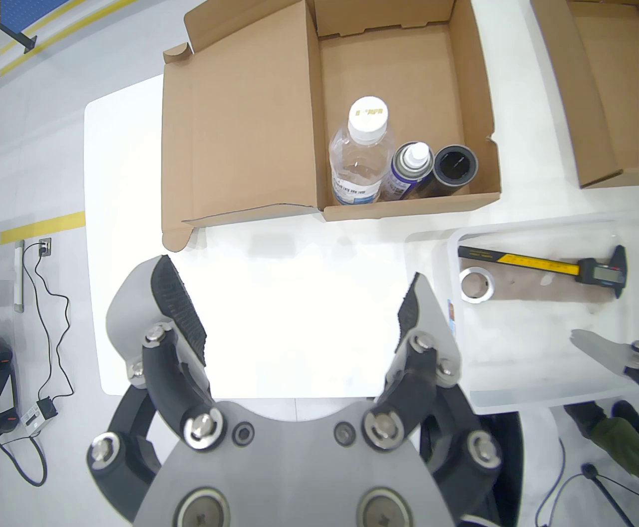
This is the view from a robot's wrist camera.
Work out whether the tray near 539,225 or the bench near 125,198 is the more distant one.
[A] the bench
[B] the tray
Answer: A
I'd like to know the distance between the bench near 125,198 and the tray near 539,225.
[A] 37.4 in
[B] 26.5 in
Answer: B
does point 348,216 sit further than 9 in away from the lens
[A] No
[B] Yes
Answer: B
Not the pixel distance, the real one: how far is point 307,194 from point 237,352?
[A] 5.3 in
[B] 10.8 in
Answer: B
